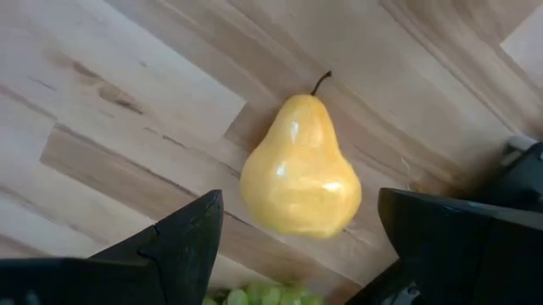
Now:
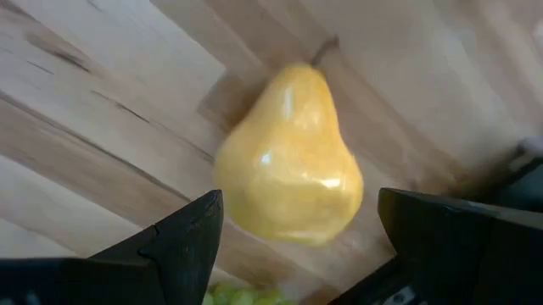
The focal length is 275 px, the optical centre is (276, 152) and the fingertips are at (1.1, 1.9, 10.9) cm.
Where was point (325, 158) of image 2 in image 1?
[326, 166]
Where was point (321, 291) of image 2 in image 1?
[342, 287]
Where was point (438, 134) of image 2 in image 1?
[430, 139]
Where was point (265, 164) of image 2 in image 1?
[280, 176]
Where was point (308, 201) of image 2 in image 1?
[314, 203]
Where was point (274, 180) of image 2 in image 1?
[286, 188]
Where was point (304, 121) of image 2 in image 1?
[308, 139]
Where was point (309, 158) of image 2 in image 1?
[313, 168]
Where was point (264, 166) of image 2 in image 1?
[278, 177]
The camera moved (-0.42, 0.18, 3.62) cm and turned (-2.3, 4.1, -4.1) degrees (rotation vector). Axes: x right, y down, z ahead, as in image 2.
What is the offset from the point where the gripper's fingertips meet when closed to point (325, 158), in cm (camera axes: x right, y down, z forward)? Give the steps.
Same point in image 1: (326, 166)
Lens distortion: small
Without the rotation = (326, 166) rotated by (2.3, -4.1, 4.1) degrees = (305, 158)
Disparity in x = 305 - 325 = -20 px
Pixels from centre = 305 - 276 = 29 px
Depth = (focal length * move right - pixels from centre * move ahead) / disparity = (275 * (-0.42) - 29 * 3.62) / (-20) = (-115.5 - 104.98) / (-20) = -220.48 / (-20) = 11.0 cm
Right of the camera = (x - centre x) * depth / focal length = (325 - 276) * 11.0 / 275 = 2.0 cm
Down from the camera = (y - centre y) * depth / focal length = (158 - 152) * 11.0 / 275 = 0.2 cm
From the fingertips = (right, down, depth) - fingertips = (2.0, 0.2, 11.0) - (1.1, 1.9, 10.9) = (0.9, -1.7, 0.1) cm
Would the fingertips close on that exact spot? maybe
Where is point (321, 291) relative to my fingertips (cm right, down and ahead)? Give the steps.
Same point in image 1: (342, 287)
Lens distortion: small
Without the rotation = (342, 287) rotated by (2.3, -4.1, 4.1) degrees = (311, 275)
Disparity in y = 275 - 291 = -16 px
Pixels from centre = 275 - 152 = 123 px
Depth = (focal length * move down - pixels from centre * move ahead) / disparity = (275 * 0.18 - 123 * 3.62) / (-16) = (49.5 - 445.26) / (-16) = -395.76 / (-16) = 24.7 cm
Right of the camera ≈ 4.1 cm
Down from the camera ≈ 12.6 cm
From the fingertips = (right, down, depth) - fingertips = (4.1, 12.6, 24.7) - (1.1, 1.9, 10.9) = (3.0, 10.7, 13.8) cm
Would the fingertips close on that exact spot? no
